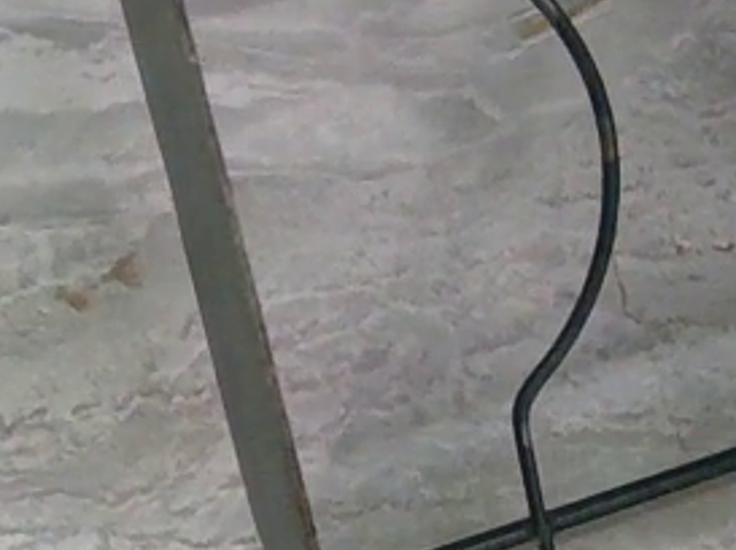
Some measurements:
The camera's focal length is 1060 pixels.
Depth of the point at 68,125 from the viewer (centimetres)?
About 13.9cm

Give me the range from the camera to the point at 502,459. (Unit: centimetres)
About 16.3cm

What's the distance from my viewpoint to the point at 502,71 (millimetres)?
About 154mm

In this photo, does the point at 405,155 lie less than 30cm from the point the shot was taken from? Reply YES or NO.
YES

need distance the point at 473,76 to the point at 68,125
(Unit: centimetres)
About 5.7cm

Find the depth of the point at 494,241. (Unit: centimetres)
About 15.7cm

